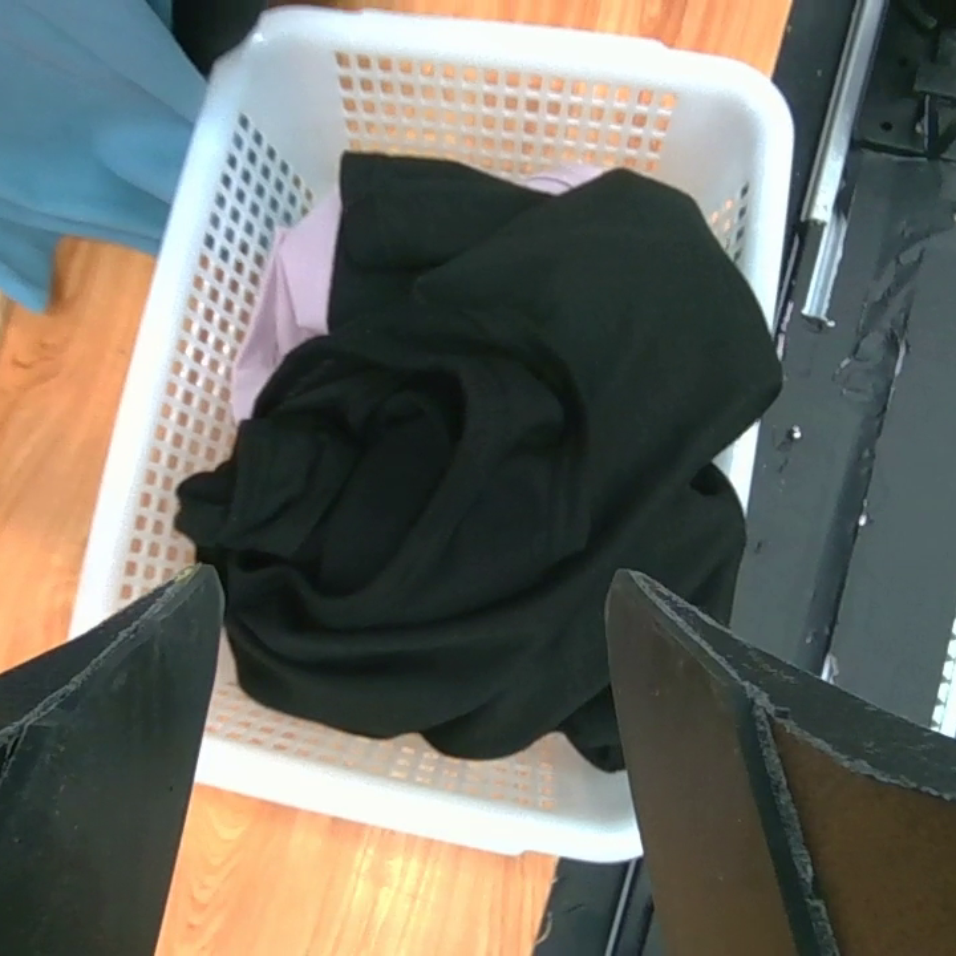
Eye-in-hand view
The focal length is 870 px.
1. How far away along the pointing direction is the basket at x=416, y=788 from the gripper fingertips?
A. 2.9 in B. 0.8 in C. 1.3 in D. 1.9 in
D.
